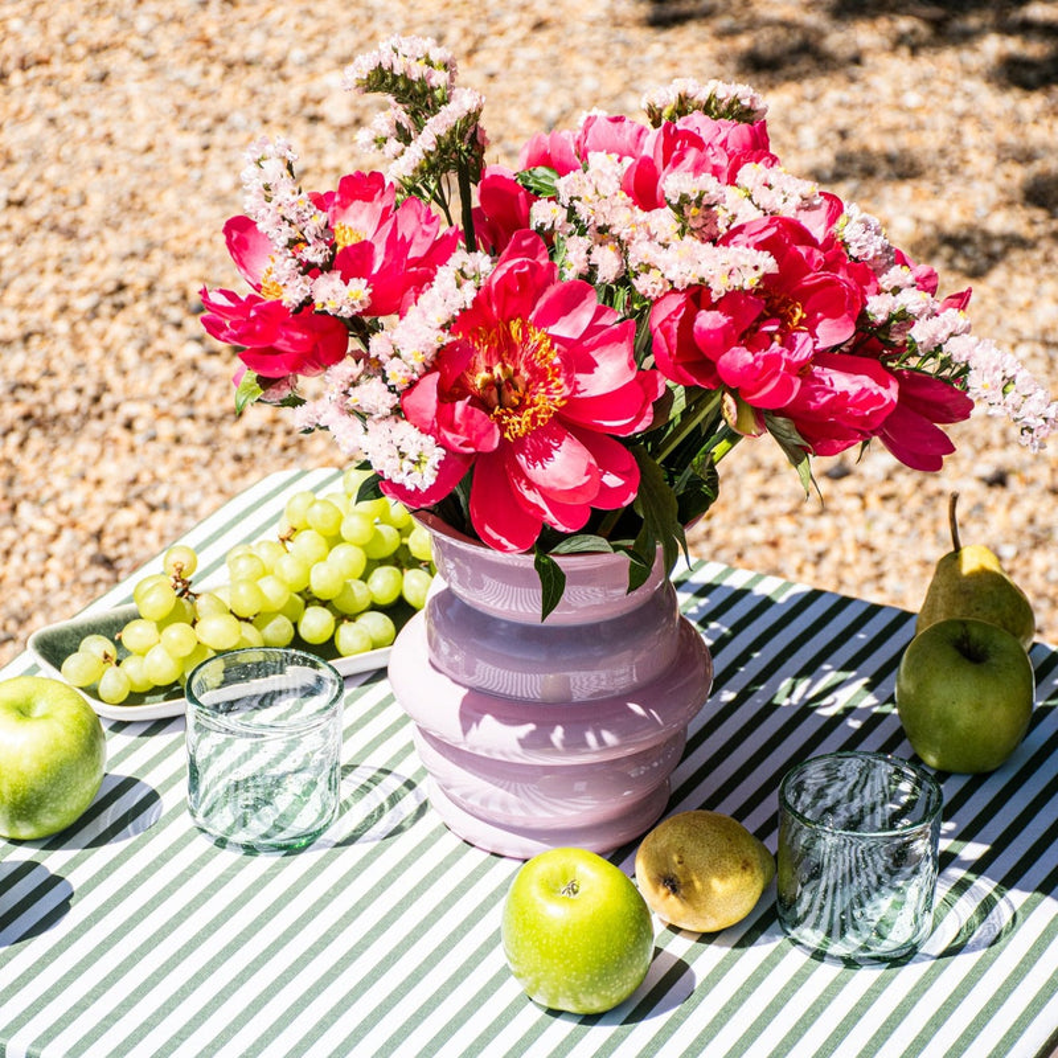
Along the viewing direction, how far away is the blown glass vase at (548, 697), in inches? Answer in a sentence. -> The range from the camera to the blown glass vase at (548, 697) is 42.9 in.
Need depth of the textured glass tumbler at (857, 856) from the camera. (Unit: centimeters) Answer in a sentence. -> The distance between the lens and the textured glass tumbler at (857, 856) is 106.9 cm.
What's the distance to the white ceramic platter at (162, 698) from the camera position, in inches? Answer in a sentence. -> Measured from the camera, the white ceramic platter at (162, 698) is 48.8 in away.
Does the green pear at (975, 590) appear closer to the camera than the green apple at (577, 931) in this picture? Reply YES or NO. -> NO
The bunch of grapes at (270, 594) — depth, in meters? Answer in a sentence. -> The bunch of grapes at (270, 594) sits 1.268 m from the camera.
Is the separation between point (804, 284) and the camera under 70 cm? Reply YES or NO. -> NO
